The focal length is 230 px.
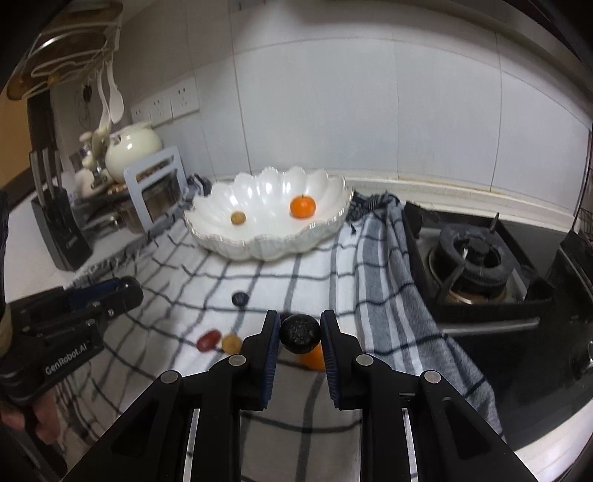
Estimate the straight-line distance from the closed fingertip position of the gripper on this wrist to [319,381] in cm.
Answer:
9.9

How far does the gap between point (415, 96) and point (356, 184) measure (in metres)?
0.238

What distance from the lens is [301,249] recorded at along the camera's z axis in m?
0.309

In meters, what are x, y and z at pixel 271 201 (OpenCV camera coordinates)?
(-0.058, -0.110, 0.463)

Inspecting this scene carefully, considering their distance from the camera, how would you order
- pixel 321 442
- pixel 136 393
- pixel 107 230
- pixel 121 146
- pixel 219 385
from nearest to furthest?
pixel 219 385, pixel 321 442, pixel 136 393, pixel 121 146, pixel 107 230

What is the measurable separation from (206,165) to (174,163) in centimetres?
8.6

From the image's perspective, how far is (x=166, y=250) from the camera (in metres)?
0.383

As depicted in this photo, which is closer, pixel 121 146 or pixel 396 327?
pixel 396 327

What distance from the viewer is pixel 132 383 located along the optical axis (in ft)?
0.577

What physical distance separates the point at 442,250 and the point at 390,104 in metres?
0.312

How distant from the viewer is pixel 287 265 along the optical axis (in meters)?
0.324

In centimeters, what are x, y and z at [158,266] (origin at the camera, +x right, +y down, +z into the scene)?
(-25.1, 1.9, 35.1)

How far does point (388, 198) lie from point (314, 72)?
293 mm

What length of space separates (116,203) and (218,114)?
1.058 feet

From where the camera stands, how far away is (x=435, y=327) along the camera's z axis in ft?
0.573

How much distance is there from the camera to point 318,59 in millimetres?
326

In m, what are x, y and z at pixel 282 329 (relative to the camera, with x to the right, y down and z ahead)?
(-0.009, 0.037, 0.110)

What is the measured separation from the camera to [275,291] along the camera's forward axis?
0.939 ft

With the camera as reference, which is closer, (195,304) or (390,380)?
(390,380)

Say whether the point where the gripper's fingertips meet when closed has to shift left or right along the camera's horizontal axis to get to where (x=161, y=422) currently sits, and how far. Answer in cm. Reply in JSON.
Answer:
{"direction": "left", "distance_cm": 4.1}

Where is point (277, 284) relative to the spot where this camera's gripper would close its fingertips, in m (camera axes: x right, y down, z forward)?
(-0.030, 0.002, 0.166)

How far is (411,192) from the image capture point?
44.8 centimetres

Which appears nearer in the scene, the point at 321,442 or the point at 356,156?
the point at 321,442

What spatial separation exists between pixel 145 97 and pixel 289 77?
41.2cm

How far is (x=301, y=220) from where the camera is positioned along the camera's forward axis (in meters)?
0.406

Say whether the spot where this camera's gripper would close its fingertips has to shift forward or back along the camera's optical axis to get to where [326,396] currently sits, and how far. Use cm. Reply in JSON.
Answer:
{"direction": "forward", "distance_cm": 4.5}

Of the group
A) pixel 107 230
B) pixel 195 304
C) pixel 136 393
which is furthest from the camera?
pixel 107 230
